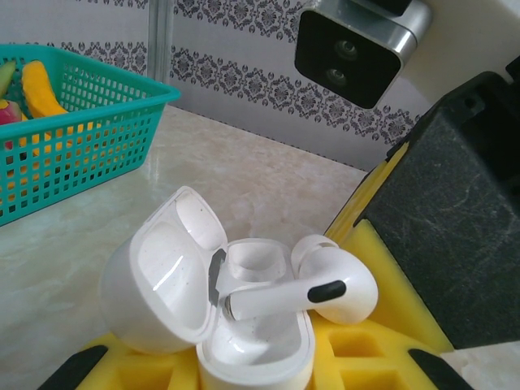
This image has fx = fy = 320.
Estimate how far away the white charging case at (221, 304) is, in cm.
5.6
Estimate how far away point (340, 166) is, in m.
0.572
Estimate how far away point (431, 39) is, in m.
0.106
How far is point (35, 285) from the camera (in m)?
0.245
